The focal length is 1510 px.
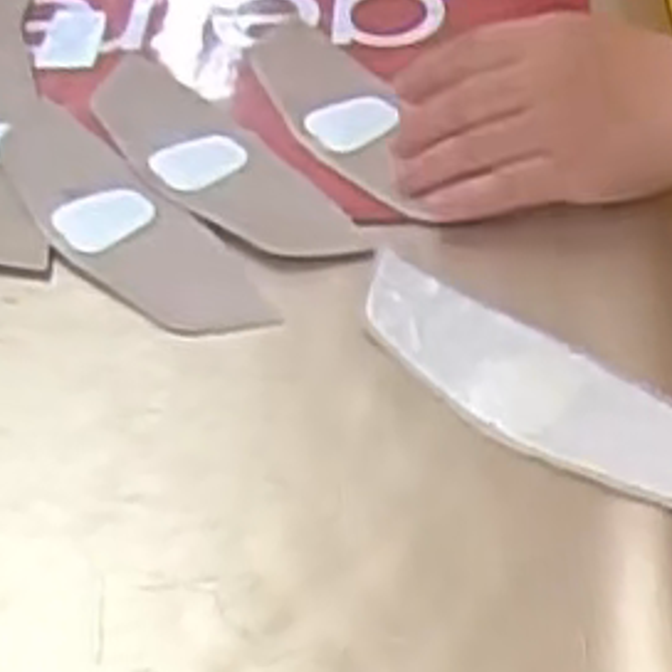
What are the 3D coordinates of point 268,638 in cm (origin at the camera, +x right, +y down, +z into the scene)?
(-2.1, 9.5, 47.2)

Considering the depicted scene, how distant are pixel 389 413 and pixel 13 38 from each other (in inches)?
12.47

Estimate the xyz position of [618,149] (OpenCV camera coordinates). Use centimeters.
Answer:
(10.9, -7.2, 58.4)

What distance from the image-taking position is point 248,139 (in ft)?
2.186

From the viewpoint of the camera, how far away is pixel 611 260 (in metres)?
0.614

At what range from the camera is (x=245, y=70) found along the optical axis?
710 mm

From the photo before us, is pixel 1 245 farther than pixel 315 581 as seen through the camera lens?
Yes

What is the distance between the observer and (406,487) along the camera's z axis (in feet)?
1.678

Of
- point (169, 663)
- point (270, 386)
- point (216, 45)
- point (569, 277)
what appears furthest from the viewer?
point (216, 45)

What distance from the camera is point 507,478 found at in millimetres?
511

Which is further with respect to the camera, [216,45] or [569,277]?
[216,45]

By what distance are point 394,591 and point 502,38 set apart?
0.765 feet

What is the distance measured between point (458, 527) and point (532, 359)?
0.081m

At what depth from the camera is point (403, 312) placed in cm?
56.9

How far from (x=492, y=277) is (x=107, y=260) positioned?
154 mm

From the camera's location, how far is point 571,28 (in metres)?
0.583

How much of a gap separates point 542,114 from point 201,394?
16.7 centimetres

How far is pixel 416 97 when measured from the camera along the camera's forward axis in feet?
2.107

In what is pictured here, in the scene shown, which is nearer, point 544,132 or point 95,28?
point 544,132

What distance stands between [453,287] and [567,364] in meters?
0.059

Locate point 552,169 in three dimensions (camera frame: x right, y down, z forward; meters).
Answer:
(0.084, -0.064, 0.589)

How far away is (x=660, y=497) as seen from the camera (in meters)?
0.498

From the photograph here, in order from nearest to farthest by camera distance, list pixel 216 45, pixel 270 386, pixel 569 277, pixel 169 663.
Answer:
pixel 169 663, pixel 270 386, pixel 569 277, pixel 216 45
